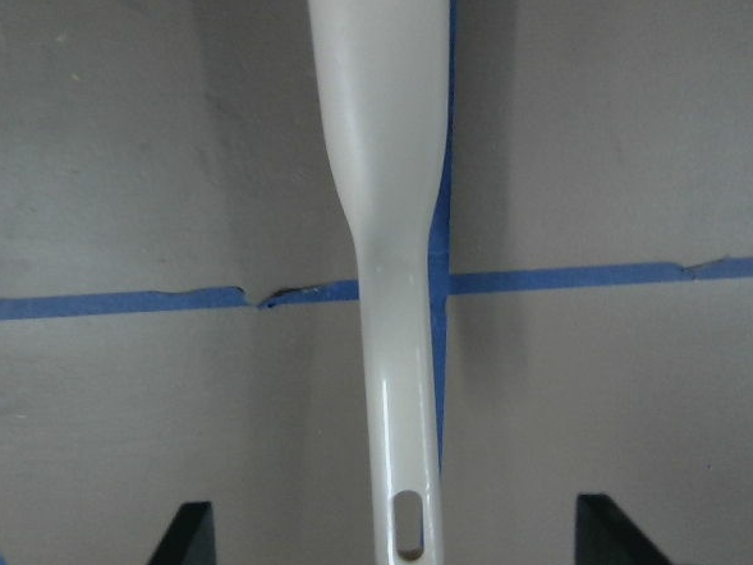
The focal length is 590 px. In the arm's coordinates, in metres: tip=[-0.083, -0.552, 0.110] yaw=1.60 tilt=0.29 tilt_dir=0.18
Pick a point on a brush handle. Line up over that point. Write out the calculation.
Brush handle: at (379, 38)
Where the gripper would land: (376, 417)
Offset right in the image ~ 0.003 m
Offset up in the image ~ 0.118 m
Image right, in the arm's axes = (cos(yaw), sin(yaw)) = (cos(1.60), sin(1.60)) = (-0.029, 1.000)
Image up, in the arm's axes = (-sin(yaw), cos(yaw)) = (-1.000, -0.029)
Move = offset right * image right + offset up * image up = 0.003 * (-0.029, 1.000) + 0.118 * (-1.000, -0.029) = (-0.118, 0.000) m
New position = tip + move = (-0.083, -0.552) + (-0.118, 0.000) = (-0.201, -0.552) m
Length of the move = sqrt((-0.118)**2 + 0.000**2) = 0.118 m
Already lined up (within 0.02 m)? 0.118 >= 0.02, so no
